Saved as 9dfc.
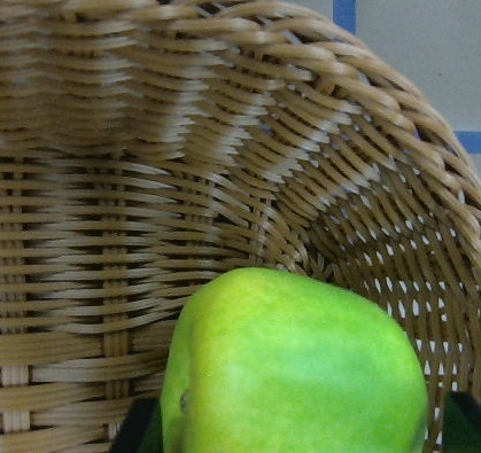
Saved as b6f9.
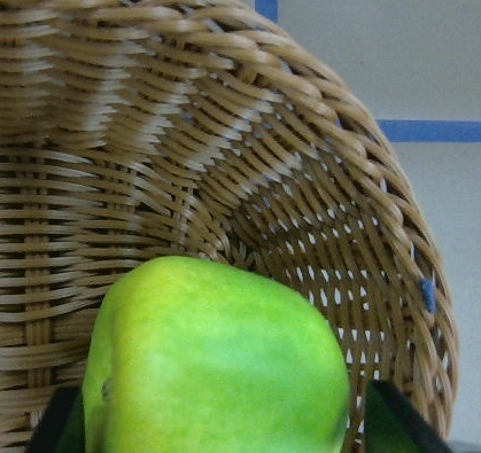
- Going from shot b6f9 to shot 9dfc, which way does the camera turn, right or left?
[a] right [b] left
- [b] left
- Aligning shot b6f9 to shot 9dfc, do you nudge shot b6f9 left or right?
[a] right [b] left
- [a] right
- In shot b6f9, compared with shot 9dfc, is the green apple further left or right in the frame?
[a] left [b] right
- [a] left
